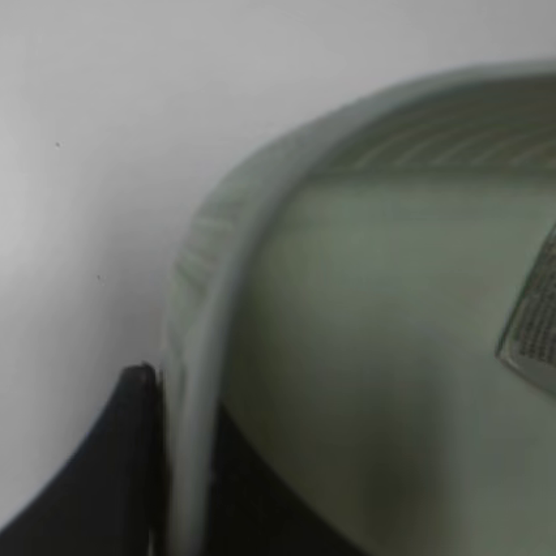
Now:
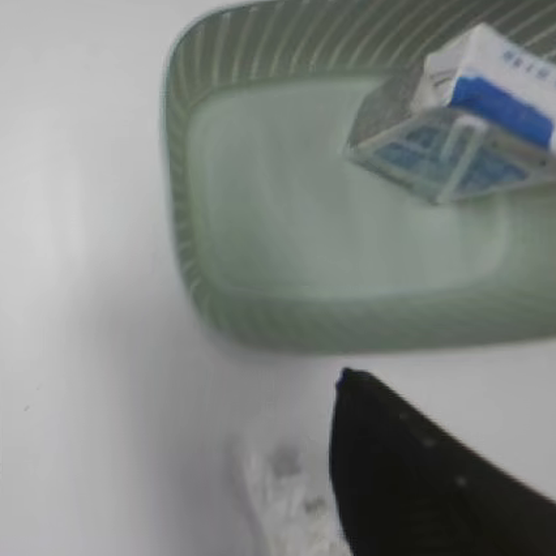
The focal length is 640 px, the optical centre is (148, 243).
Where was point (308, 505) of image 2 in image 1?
out of view
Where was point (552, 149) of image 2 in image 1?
out of view
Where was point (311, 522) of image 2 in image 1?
out of view
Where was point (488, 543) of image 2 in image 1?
on the gripper
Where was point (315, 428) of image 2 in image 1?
out of view
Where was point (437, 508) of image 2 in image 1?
on the gripper
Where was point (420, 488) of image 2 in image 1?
on the gripper
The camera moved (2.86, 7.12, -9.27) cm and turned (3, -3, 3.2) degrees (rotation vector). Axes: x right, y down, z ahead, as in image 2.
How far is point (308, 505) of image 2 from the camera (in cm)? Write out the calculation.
Same point in image 1: out of view, so can't triangulate
Estimated depth ≈ 34.3 cm
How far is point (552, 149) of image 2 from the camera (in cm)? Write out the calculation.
Same point in image 1: out of view, so can't triangulate
Estimated depth ≈ 26.2 cm
